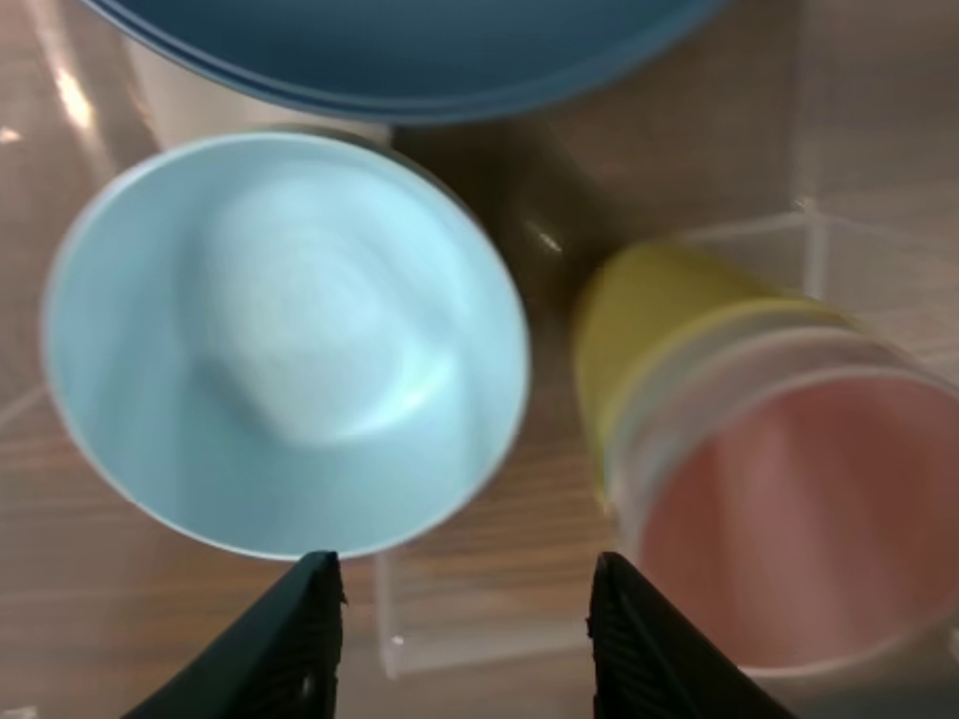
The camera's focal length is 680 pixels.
Query: How much distance separates the camera from the blue bowl at 287,360? Tell me briefly.
Result: Looks like 243 mm.
Query: left or right of the jaws: the blue bowl at 287,360
Tell me briefly.
Result: Pretty sure it's left.
